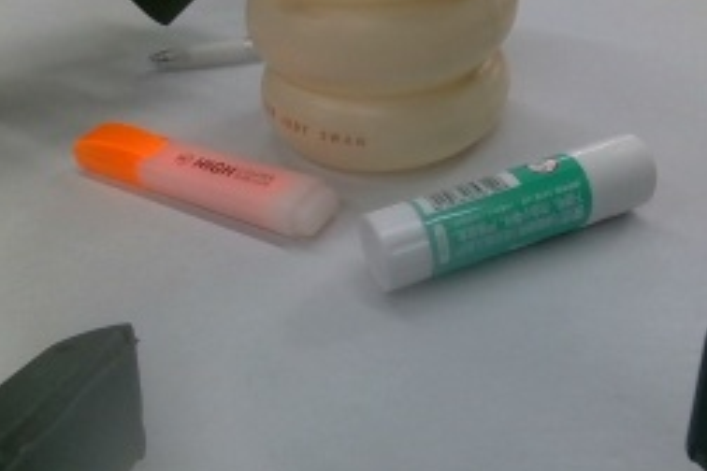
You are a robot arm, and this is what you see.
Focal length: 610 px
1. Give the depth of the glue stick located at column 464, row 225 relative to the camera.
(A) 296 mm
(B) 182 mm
B
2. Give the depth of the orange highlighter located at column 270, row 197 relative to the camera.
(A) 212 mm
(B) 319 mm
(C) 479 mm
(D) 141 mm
A
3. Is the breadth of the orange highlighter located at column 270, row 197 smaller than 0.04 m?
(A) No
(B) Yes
B
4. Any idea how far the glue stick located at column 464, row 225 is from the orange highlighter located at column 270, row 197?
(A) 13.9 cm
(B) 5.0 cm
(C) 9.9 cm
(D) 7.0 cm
D
